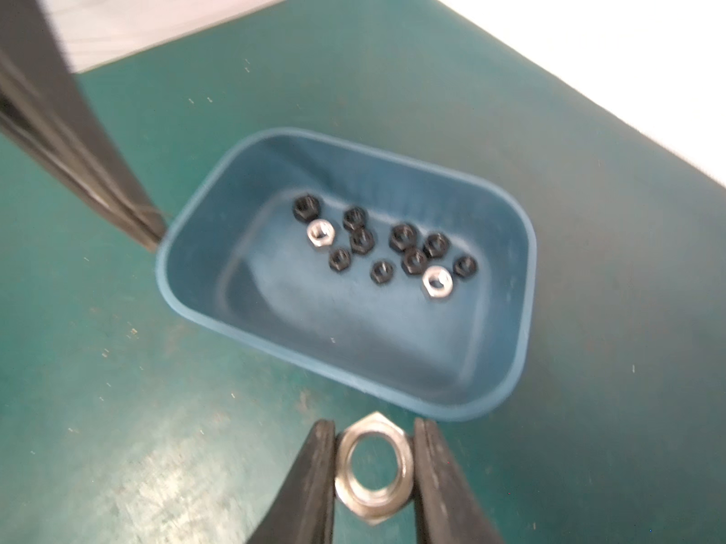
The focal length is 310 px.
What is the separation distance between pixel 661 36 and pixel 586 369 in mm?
342

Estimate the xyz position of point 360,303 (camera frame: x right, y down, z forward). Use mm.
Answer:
(-2, 25, 266)

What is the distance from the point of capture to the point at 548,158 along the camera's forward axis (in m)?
0.354

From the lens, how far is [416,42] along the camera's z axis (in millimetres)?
458

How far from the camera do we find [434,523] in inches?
2.53

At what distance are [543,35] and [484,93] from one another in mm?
109

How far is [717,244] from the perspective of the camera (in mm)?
302

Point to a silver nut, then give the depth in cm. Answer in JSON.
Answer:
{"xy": [370, 506], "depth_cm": 7.9}

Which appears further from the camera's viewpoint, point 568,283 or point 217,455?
point 568,283

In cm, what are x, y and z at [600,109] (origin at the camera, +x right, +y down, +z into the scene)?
(31.4, -20.1, 39.7)

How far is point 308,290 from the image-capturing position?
0.269 meters

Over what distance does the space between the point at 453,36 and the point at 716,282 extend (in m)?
0.442

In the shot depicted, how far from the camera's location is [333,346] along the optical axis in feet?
0.812

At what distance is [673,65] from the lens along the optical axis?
1.044 feet

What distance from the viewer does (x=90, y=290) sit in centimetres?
27.0

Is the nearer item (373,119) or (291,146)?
(291,146)

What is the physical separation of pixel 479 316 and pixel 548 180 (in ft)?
0.606

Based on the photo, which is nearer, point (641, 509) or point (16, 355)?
point (641, 509)

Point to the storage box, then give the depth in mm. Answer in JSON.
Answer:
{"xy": [393, 182], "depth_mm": 278}
